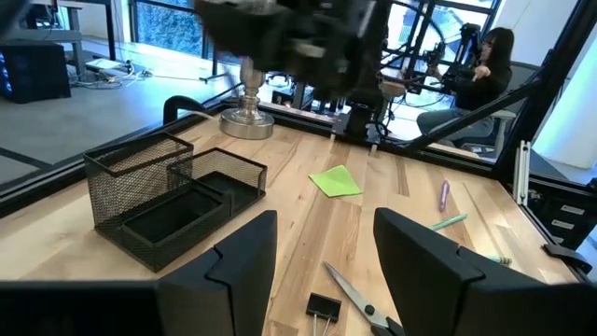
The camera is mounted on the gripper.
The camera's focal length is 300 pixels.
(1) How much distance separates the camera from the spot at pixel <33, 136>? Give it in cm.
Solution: 218.8 centimetres.
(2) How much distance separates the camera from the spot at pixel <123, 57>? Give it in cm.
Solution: 410.0 centimetres.
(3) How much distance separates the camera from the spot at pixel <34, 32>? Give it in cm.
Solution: 273.8 centimetres.
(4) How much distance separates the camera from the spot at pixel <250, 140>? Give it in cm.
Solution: 67.8 centimetres.
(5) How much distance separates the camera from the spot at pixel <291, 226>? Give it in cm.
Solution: 42.7 centimetres.
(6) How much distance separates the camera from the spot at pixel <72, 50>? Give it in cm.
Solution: 322.1 centimetres.
